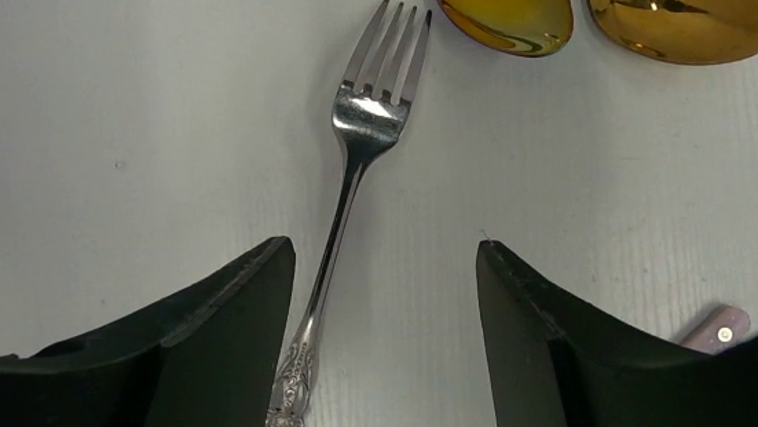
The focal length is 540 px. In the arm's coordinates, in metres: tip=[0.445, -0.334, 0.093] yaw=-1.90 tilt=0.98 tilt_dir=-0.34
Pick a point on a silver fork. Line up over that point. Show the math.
Silver fork: at (369, 115)
Where the gripper would land: (385, 249)
Error right in the picture ≈ -0.006 m
Error up in the picture ≈ 0.049 m
Picture right, in the arm's axes = (cos(yaw), sin(yaw)) = (cos(-1.90), sin(-1.90)) = (-0.323, -0.946)
Picture up, in the arm's axes = (-sin(yaw), cos(yaw)) = (0.946, -0.323)
Move = error right × picture right + error up × picture up = -0.006 × (-0.323, -0.946) + 0.049 × (0.946, -0.323) = (0.048, -0.010) m
New position = tip + move = (0.445, -0.334) + (0.048, -0.010) = (0.493, -0.344) m
Distance to move = √(0.048² + (-0.010)²) = 0.049 m
Lined up before the move (within 0.02 m)? 0.049 ≥ 0.02, so no
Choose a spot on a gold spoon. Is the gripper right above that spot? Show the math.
Gold spoon: at (684, 4)
Where the gripper would land: (385, 249)
Error right in the picture ≈ 0.108 m
Error up in the picture ≈ 0.089 m
Picture right, in the arm's axes = (cos(yaw), sin(yaw)) = (cos(-1.90), sin(-1.90)) = (-0.323, -0.946)
Picture up, in the arm's axes = (-sin(yaw), cos(yaw)) = (0.946, -0.323)
Move = error right × picture right + error up × picture up = 0.108 × (-0.323, -0.946) + 0.089 × (0.946, -0.323) = (0.049, -0.131) m
New position = tip + move = (0.445, -0.334) + (0.049, -0.131) = (0.494, -0.465) m
Distance to move = √(0.049² + (-0.131)²) = 0.140 m
Lined up (within 0.02 m)? 0.140 ≥ 0.02, so no
